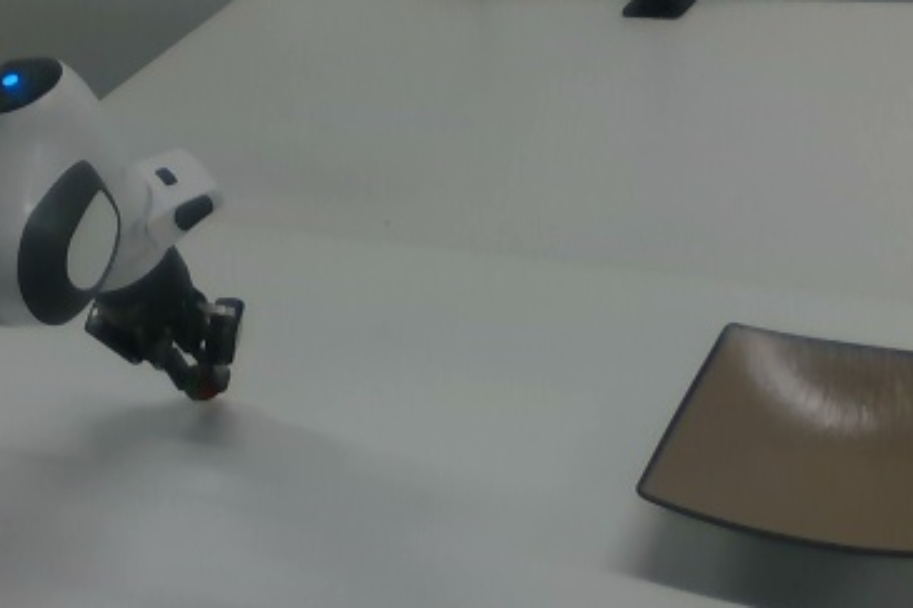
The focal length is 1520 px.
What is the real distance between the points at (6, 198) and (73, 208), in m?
0.04
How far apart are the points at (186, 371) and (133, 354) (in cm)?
5.8
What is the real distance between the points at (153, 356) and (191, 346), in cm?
4.9
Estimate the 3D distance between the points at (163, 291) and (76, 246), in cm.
16.2
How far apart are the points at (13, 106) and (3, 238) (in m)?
0.09
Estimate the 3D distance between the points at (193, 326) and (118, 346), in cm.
8.2
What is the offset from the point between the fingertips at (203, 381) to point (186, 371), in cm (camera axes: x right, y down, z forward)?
-1.5, -0.8, 0.5
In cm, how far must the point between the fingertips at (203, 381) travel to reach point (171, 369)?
3.5
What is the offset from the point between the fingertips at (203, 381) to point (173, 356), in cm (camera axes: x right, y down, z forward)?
-2.4, -2.2, -1.6
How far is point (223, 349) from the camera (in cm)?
121.0
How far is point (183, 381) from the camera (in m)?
1.28
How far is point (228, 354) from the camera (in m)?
1.22
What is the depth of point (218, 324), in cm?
119.4
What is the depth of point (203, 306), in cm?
118.7
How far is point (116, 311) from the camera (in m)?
1.15
